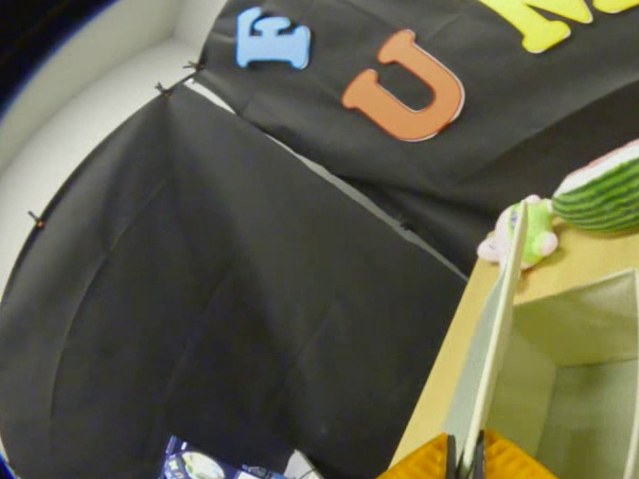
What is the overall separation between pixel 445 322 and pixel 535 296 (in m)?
0.600

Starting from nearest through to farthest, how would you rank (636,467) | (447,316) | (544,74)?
(636,467)
(544,74)
(447,316)

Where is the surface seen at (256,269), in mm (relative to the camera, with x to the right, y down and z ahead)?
(-186, 91, 986)

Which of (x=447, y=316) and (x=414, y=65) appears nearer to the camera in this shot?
(x=414, y=65)

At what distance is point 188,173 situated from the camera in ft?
3.269

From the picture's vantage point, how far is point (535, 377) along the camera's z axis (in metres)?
0.320

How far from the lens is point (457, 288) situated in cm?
110.9

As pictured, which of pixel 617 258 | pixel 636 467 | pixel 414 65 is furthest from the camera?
pixel 414 65

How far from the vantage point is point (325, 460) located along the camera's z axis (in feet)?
2.909

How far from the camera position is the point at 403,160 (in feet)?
2.942

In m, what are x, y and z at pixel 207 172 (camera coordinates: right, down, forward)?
(-0.372, -0.245, 1.010)

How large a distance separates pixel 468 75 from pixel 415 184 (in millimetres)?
389

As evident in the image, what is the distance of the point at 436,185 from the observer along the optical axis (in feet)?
2.898

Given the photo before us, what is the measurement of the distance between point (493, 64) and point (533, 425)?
0.774 m

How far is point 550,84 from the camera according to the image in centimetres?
52.4

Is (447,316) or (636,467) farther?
(447,316)

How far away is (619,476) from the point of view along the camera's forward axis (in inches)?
6.07

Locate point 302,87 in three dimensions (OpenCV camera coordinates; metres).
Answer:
(-0.101, -0.509, 0.921)

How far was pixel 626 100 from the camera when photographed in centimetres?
42.2

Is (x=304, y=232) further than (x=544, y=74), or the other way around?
(x=304, y=232)

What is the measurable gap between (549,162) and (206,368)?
3.563 feet

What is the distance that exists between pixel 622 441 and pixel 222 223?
104.4cm

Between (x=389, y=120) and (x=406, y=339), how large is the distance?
2.518 feet
